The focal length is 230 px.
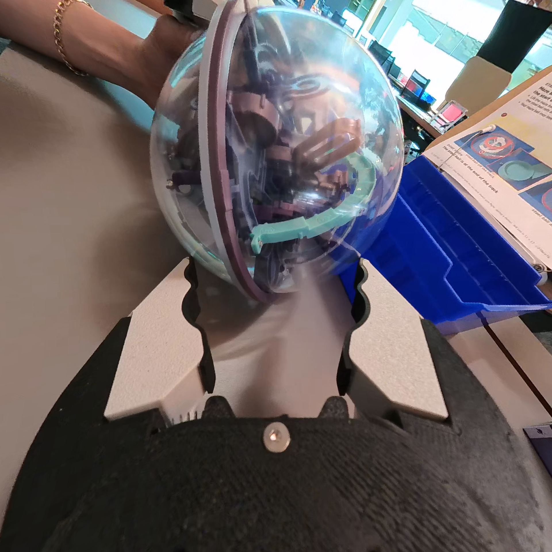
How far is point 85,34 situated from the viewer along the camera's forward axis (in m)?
0.222

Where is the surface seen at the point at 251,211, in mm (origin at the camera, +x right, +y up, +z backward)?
(-10, 27, -96)

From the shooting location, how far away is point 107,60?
23.0cm

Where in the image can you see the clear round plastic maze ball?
(277, 149)

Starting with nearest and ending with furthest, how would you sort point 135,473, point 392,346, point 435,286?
1. point 135,473
2. point 392,346
3. point 435,286

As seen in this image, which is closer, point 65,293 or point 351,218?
point 351,218

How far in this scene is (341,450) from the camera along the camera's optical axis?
0.048 m

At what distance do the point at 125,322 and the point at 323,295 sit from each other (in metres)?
0.183

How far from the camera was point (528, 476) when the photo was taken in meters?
0.224

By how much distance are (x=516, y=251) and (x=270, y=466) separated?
0.380m

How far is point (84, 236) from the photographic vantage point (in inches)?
6.30

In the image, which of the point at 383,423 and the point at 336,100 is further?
the point at 336,100

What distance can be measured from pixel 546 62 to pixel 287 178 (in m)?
7.673

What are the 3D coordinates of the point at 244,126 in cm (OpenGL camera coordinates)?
(-1.2, 5.8, -9.0)

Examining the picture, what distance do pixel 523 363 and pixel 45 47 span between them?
71.3 cm

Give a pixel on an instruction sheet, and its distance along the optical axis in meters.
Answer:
(492, 167), 0.334 meters

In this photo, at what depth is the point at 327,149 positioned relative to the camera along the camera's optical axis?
3.83 inches

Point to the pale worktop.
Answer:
(74, 239)

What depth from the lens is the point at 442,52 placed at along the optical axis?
4.201 m

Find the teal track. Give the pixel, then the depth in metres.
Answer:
(313,227), 0.096 metres

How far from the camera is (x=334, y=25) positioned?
4.05 inches
